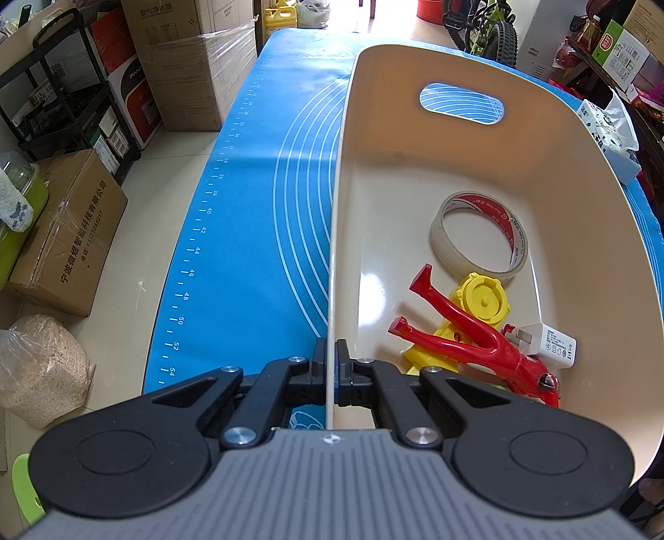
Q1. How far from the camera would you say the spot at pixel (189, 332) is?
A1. 20.7 cm.

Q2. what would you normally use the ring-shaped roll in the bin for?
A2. It's tape, used for sticking or sealing things.

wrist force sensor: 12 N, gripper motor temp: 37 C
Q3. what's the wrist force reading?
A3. 12 N

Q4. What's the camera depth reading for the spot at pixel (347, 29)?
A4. 133.3 cm.

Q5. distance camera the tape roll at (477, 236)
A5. 25.4 cm.

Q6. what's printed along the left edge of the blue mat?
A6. white ruler-style numbers and tick marks

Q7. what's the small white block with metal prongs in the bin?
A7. a plug-in charger

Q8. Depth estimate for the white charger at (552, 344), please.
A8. 17.3 cm.

